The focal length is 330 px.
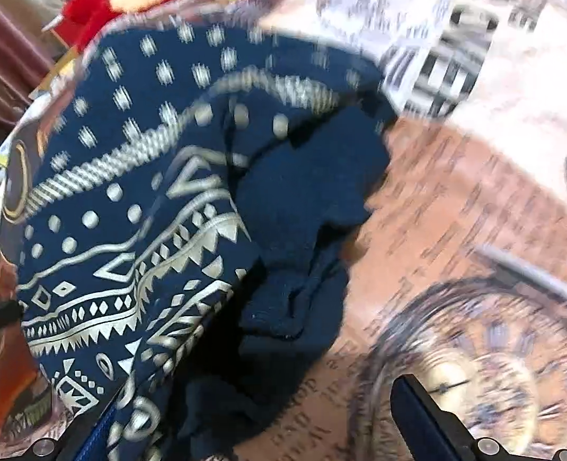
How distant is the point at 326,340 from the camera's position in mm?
136

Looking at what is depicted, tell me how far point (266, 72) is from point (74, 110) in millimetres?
115

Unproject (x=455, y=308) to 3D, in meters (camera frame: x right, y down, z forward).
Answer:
(0.082, 0.034, 0.136)

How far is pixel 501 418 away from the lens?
0.102m

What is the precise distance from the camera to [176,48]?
16.0cm

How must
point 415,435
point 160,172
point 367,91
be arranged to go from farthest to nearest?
1. point 367,91
2. point 160,172
3. point 415,435

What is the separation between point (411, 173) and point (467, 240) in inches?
2.07

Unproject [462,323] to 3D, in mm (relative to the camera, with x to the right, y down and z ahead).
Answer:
(85, 40, 131)

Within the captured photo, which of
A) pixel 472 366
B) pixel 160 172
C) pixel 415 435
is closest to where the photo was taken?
pixel 415 435

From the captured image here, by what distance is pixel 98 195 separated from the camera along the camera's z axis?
0.479 ft

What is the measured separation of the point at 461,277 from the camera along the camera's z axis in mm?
144

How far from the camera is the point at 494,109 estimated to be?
6.93 inches

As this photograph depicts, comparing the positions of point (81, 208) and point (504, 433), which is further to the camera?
point (81, 208)

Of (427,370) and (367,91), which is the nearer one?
(427,370)

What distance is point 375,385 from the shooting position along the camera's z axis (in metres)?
0.125

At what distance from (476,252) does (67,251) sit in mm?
211

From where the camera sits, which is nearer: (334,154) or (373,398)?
(373,398)

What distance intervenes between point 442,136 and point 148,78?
0.179 metres

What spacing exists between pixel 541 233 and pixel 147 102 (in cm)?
22.5

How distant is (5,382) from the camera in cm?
21.6

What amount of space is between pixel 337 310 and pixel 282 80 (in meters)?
0.115

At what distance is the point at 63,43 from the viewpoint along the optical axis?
0.696m

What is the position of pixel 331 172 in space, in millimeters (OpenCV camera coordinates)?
(23, -28, 154)
